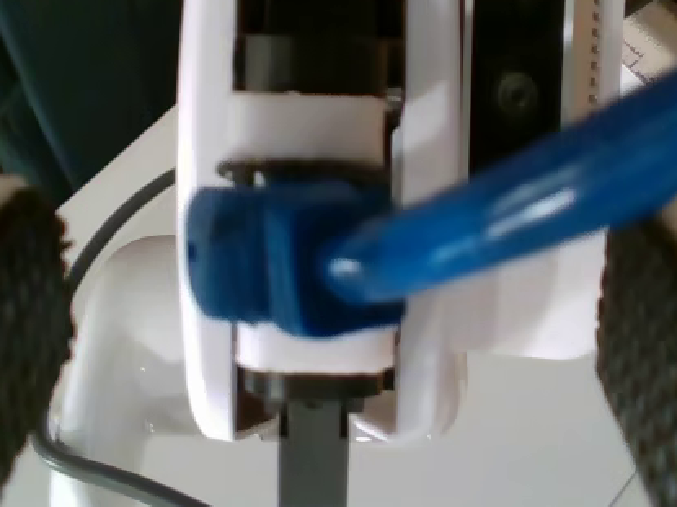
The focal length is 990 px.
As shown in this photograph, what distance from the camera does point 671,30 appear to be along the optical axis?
1272mm

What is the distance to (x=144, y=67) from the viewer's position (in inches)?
107.02

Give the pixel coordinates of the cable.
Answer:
[609,147]

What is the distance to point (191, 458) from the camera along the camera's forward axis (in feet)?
4.489

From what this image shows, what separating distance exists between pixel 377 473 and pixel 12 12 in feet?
3.982

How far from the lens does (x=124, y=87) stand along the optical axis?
270.8cm

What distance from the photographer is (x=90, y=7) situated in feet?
7.376

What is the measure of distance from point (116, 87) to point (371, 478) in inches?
61.96

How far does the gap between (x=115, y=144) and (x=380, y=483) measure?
179.2 cm

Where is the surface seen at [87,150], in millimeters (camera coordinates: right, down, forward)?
(-708, -291, 2817)

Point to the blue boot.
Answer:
[268,260]

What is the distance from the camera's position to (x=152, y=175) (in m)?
1.490

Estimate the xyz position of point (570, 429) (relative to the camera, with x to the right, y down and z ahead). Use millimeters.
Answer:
(348, 264, 1502)

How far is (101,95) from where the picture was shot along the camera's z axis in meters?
2.635

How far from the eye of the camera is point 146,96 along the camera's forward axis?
2880 millimetres
